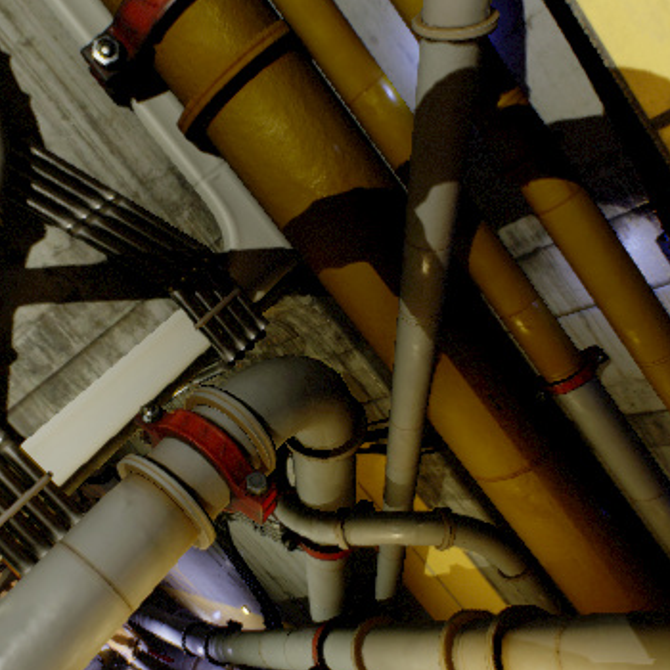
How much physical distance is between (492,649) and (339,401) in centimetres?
182

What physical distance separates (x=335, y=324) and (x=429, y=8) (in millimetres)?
2495

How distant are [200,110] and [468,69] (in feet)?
5.23

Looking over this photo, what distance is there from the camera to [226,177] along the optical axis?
4152 mm

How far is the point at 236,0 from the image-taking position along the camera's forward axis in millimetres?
3474

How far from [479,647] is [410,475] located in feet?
4.04

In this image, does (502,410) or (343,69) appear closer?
(343,69)

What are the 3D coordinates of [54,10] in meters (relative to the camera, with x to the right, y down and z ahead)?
(-1.77, -2.02, 3.78)

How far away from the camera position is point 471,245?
360cm

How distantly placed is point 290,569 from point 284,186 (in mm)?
6589

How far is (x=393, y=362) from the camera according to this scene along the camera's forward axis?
410cm

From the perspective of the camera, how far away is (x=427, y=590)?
6503 mm

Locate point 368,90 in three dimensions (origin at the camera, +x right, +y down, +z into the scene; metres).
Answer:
(0.15, -1.27, 3.38)

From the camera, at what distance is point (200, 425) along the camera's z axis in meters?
3.07

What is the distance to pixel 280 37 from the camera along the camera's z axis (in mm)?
3449

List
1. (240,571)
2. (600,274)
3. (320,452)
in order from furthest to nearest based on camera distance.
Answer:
(240,571)
(320,452)
(600,274)

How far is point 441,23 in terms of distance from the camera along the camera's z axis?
8.12 ft

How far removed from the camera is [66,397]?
3257 mm

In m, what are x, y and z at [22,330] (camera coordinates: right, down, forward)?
(-1.74, -0.02, 3.21)

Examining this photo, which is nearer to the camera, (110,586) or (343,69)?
(110,586)

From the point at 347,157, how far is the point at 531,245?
3.99 feet

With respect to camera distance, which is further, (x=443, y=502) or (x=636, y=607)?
(x=443, y=502)

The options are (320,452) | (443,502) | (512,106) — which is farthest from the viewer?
(443,502)
